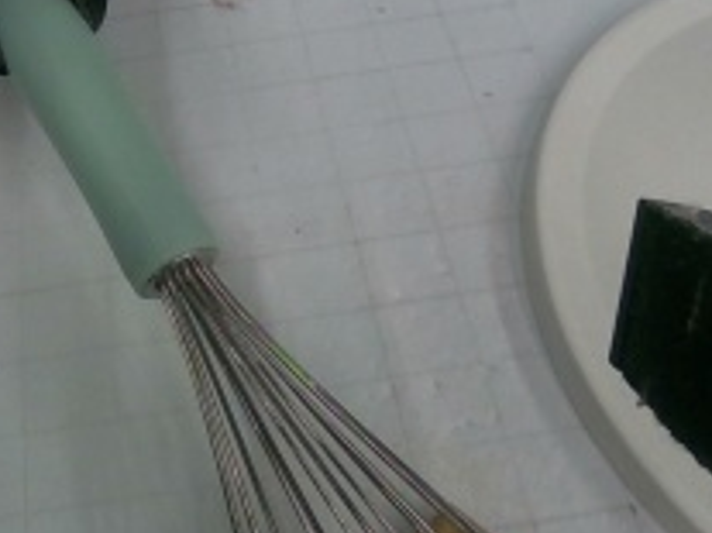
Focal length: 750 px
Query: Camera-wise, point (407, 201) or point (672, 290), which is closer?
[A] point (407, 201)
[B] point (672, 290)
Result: B
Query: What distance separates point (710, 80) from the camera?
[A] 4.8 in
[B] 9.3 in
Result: B
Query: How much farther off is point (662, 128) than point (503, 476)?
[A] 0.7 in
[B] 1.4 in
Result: B
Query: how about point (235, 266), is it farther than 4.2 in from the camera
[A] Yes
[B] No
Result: A
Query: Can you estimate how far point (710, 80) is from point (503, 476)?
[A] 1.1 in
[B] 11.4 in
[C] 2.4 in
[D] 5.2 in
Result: D
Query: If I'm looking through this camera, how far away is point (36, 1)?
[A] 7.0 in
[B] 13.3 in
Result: A
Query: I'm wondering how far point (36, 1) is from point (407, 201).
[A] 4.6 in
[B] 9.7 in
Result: A
